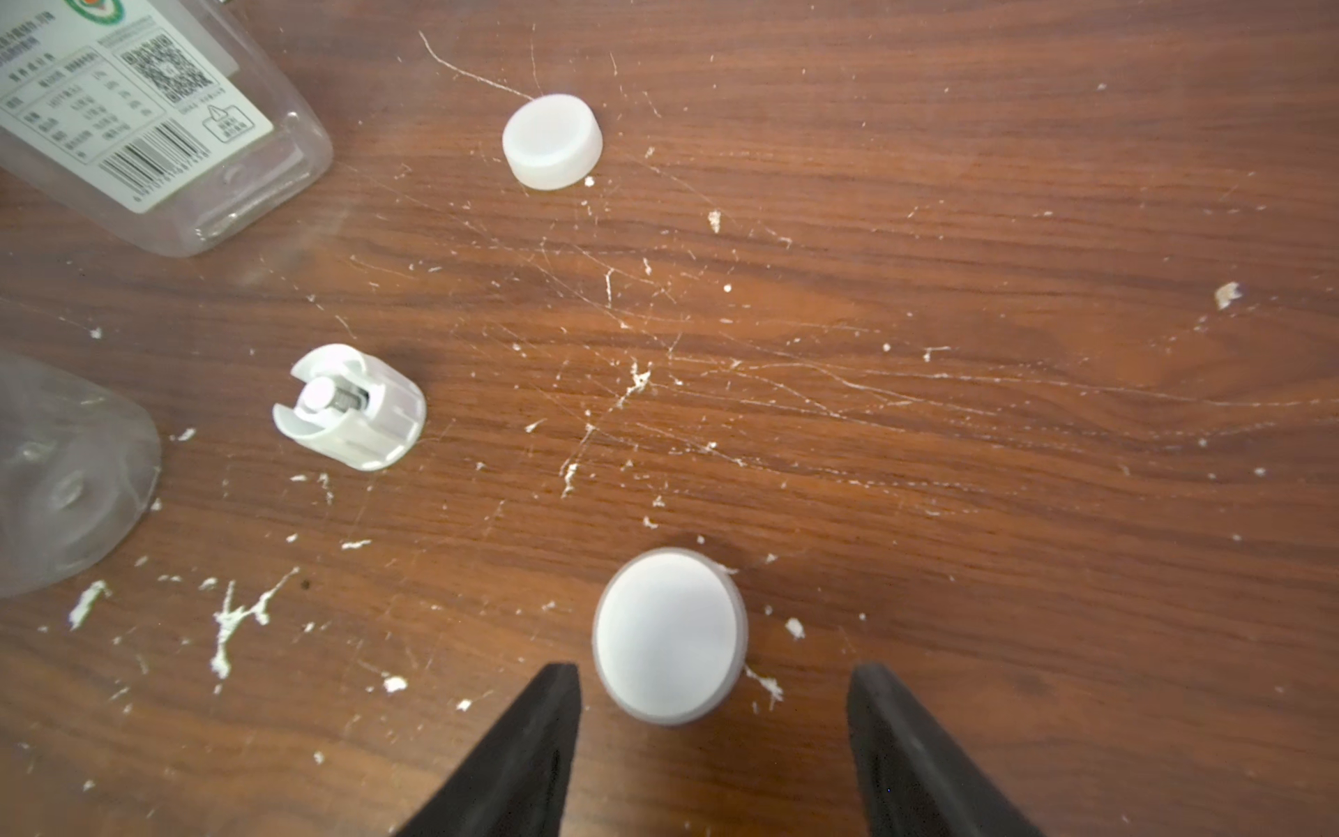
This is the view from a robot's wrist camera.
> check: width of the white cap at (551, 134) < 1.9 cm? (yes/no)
No.
